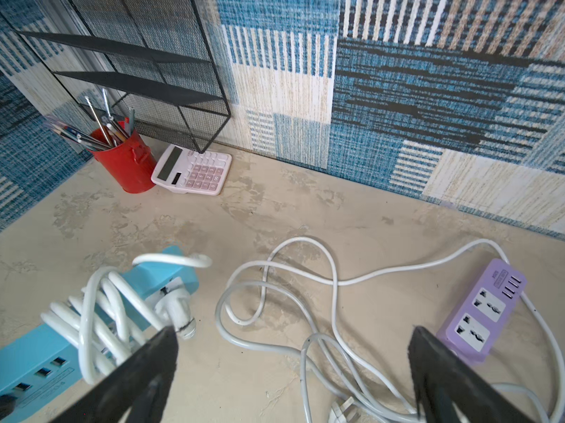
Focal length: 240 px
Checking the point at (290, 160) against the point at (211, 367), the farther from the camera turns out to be the point at (290, 160).
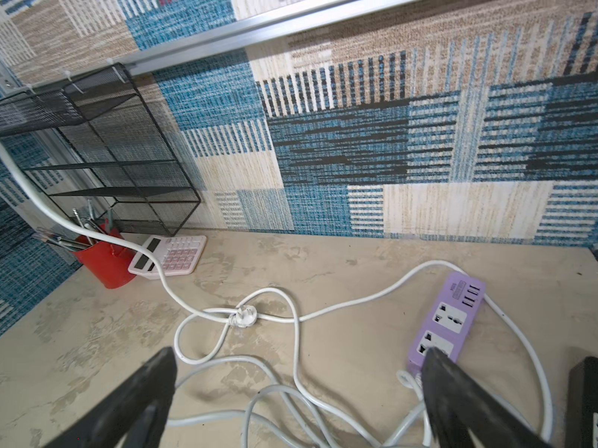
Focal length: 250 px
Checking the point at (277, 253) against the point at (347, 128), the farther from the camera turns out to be the point at (277, 253).
